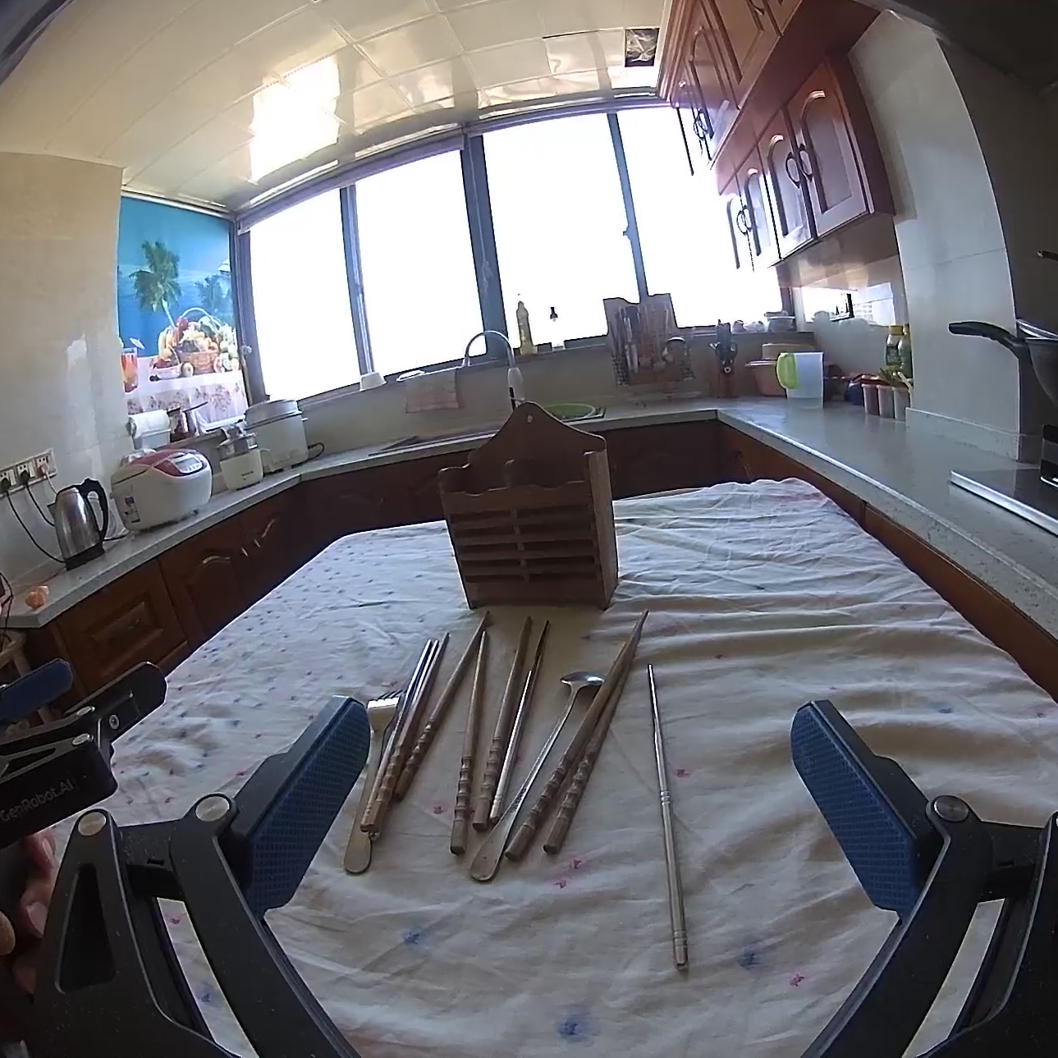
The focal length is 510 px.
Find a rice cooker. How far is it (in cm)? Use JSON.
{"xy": [163, 485], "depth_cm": 104.2}
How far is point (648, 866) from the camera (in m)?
0.20
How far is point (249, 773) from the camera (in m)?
0.27
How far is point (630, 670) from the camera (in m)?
0.35
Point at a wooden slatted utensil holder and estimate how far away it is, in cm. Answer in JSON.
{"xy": [528, 507], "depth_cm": 43.6}
